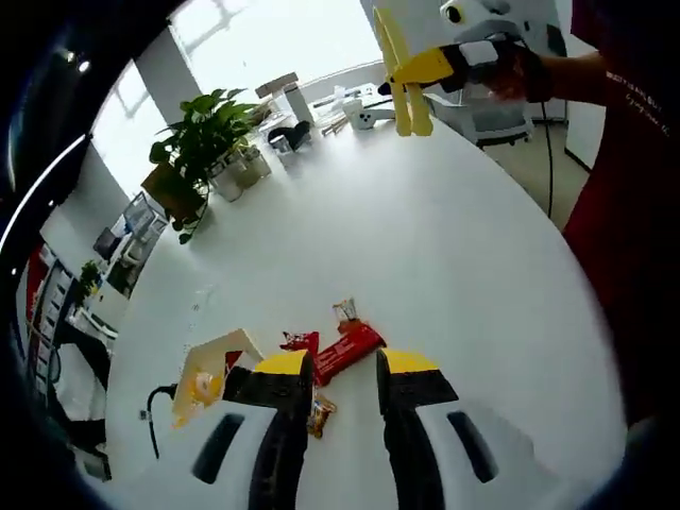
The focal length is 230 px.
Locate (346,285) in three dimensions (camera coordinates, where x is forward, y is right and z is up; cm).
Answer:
(27.0, 0.0, -4.0)

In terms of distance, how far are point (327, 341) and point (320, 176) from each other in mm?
368

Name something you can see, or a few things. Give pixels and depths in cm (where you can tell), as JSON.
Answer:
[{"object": "white table", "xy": [425, 245], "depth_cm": 26.6}, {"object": "small open cream box", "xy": [213, 367], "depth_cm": 23.6}, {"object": "potted plant", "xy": [202, 143], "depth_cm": 49.0}, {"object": "black cable", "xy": [152, 425]}, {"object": "red sleeve", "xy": [626, 181]}]

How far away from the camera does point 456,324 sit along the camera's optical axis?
19.3cm

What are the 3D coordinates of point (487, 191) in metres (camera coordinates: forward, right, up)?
(0.284, 0.215, 0.093)

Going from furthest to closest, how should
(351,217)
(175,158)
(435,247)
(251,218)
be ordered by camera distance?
(175,158)
(251,218)
(351,217)
(435,247)

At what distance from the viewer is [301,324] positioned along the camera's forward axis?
25.6 centimetres

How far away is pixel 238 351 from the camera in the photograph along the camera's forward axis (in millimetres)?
242

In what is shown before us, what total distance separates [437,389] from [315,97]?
2.31m

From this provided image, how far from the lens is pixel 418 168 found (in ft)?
1.25

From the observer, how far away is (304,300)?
0.28 meters

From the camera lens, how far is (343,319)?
8.95 inches

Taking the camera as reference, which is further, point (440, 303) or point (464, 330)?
point (440, 303)

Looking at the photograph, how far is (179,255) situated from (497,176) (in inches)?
31.43

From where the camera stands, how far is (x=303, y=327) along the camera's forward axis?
25.2 centimetres

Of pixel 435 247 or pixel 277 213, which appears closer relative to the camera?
pixel 435 247

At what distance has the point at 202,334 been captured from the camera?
11.77 inches

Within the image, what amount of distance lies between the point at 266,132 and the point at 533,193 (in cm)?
164.5
